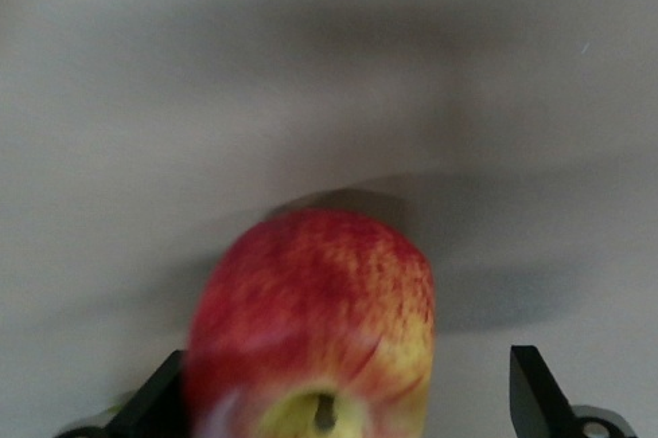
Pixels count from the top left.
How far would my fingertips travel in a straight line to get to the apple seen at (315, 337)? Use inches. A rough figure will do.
around 2 inches

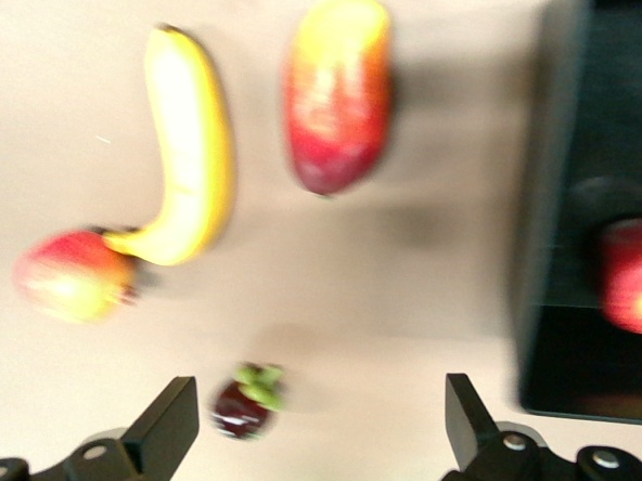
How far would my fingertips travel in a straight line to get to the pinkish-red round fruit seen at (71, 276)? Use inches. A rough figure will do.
around 11 inches

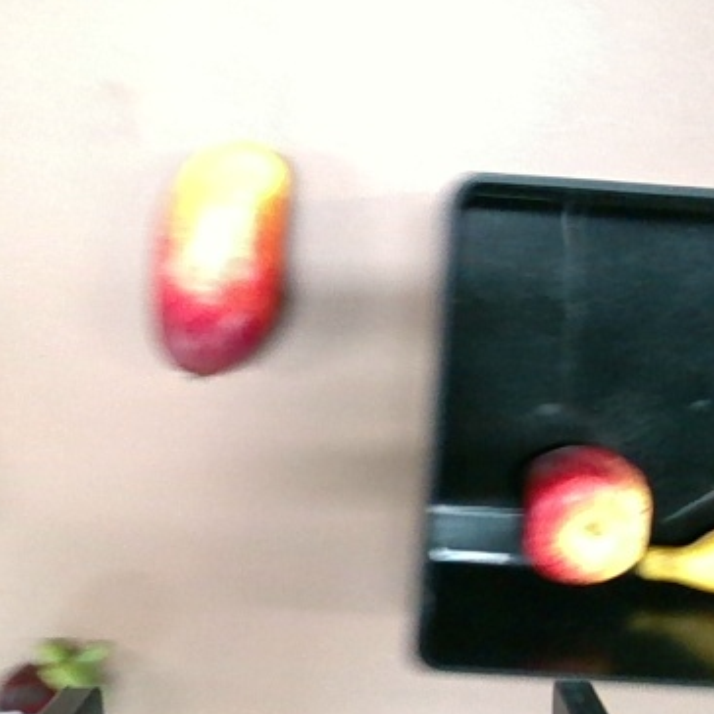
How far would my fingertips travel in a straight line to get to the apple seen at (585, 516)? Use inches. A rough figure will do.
around 10 inches

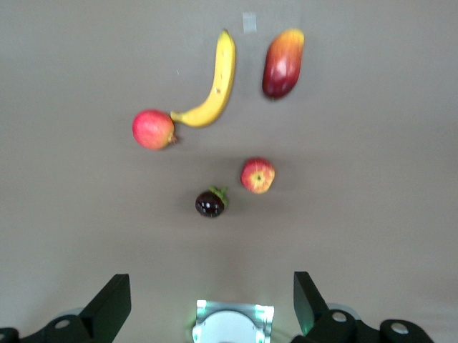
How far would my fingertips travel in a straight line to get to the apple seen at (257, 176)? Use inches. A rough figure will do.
around 15 inches

